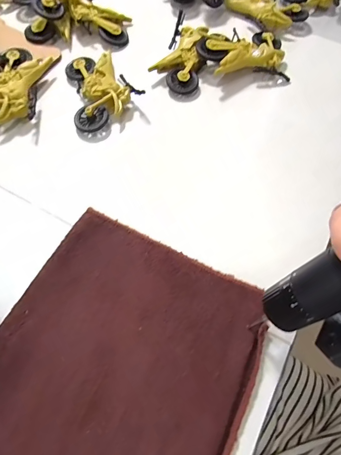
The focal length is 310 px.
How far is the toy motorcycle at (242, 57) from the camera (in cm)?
38.4
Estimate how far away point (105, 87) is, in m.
0.34
